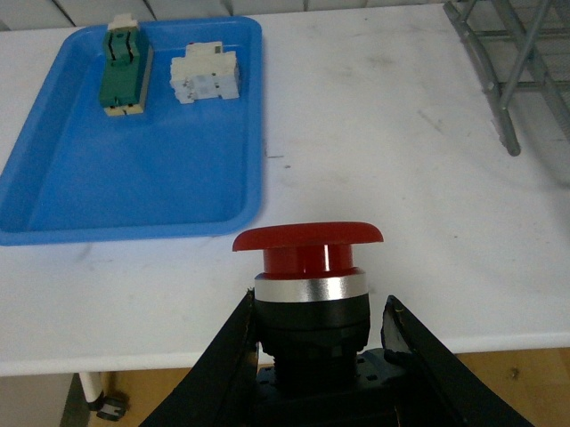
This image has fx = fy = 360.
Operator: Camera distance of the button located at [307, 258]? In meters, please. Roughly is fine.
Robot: The button located at [307, 258] is at a depth of 0.08 meters.
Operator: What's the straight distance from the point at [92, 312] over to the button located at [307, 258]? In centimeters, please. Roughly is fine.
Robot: Measured point to point, the point at [92, 312] and the button located at [307, 258] are 30 centimeters apart.
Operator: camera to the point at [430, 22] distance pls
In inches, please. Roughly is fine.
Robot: The camera sees the point at [430, 22] at a depth of 19 inches.
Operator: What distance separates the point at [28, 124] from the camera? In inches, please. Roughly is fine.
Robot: In this image, the depth of the point at [28, 124] is roughly 16 inches.
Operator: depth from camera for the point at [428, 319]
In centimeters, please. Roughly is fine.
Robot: The camera is separated from the point at [428, 319] by 30 centimeters.
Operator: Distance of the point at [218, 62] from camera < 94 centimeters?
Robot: yes
